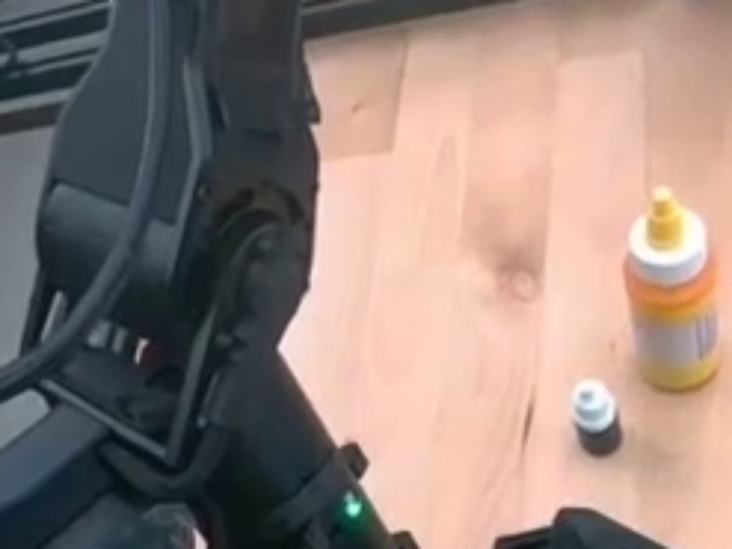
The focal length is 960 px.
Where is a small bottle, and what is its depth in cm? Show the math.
Location: (668, 265)
Edge pixels: (629, 290), (715, 287)
Size in the image = √((715 - 629)² + (290 - 287)²) = 86 px
True size ≈ 3.2 cm
Depth = focal length × true size / size in the image = 960 × 3.2 / 86 = 35.7 cm
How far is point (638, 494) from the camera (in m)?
0.415
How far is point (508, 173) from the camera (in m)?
0.524
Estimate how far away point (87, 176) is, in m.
0.255
